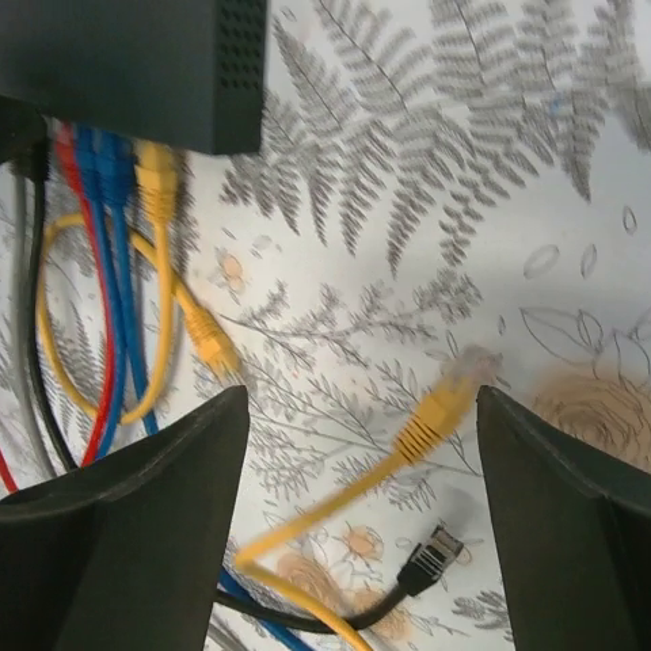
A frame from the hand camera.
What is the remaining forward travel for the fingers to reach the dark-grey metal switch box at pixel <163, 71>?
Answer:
Still 10.2 cm.
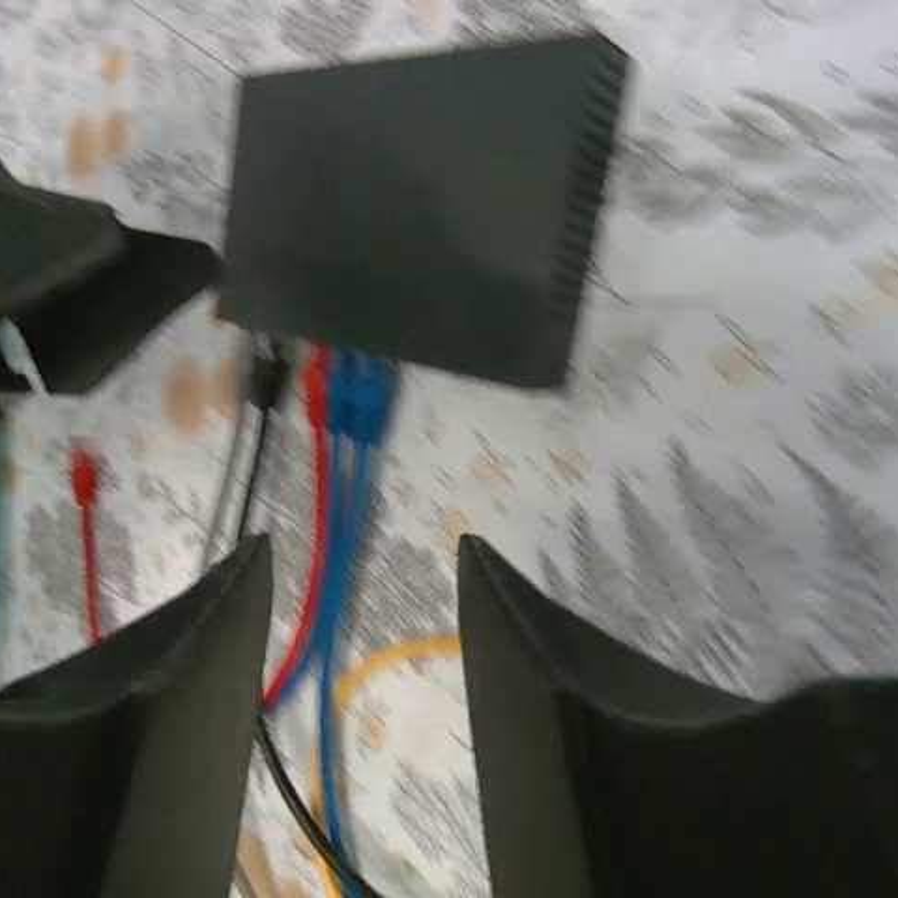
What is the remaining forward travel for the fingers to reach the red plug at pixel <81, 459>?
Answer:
Still 19.9 cm.
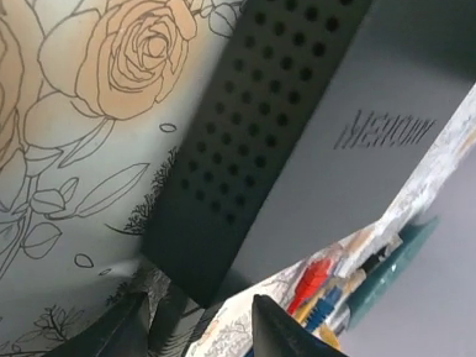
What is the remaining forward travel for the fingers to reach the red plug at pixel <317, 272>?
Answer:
Still 10.2 cm.
